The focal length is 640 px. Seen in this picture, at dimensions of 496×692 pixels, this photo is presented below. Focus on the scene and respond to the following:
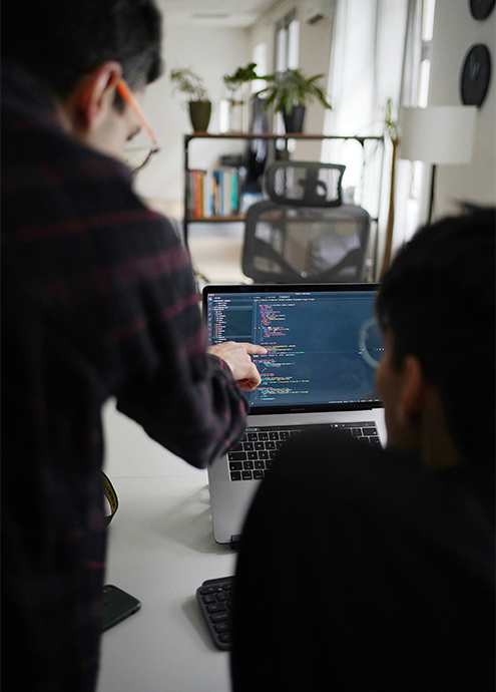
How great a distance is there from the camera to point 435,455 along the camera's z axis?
0.56 meters

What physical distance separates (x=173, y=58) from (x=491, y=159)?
307 inches

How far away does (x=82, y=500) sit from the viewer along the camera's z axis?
0.59 metres

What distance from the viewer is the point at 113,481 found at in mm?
1226

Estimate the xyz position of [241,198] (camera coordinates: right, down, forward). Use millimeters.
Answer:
(-48, -1169, 5102)

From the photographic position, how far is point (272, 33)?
8078 mm

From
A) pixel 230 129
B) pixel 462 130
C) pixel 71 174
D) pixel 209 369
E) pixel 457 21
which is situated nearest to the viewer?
pixel 71 174

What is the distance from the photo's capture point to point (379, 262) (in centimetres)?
452

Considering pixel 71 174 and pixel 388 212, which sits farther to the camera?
pixel 388 212

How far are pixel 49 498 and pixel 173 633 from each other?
39 cm

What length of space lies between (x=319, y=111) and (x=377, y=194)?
2.15 metres

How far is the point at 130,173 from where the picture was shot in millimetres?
598

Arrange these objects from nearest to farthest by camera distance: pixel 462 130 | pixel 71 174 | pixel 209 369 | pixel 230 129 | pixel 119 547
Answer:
pixel 71 174, pixel 209 369, pixel 119 547, pixel 462 130, pixel 230 129

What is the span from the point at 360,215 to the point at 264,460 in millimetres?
2078

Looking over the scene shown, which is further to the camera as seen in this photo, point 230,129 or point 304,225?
point 230,129

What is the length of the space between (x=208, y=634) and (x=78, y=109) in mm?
657

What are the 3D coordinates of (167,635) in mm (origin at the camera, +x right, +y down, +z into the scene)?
(-105, 379, 846)

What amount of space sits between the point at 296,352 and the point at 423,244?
667mm

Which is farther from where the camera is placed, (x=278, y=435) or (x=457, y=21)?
(x=457, y=21)

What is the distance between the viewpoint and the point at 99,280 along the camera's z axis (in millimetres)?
537

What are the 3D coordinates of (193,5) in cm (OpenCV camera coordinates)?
(-64, -403, 764)

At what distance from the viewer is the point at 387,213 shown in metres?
4.34

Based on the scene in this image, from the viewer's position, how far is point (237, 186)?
16.3 ft
